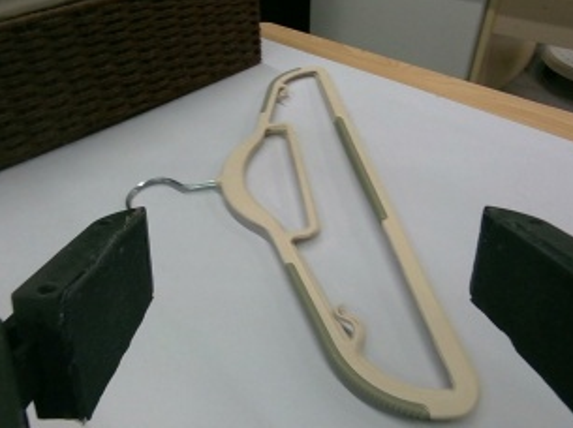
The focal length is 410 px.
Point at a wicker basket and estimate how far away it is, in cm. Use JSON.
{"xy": [17, 85], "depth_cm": 37.1}
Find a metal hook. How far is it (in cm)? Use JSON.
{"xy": [158, 181], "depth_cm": 36.6}
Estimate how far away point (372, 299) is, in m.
0.261
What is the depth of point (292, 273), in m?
0.274
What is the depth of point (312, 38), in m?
0.652
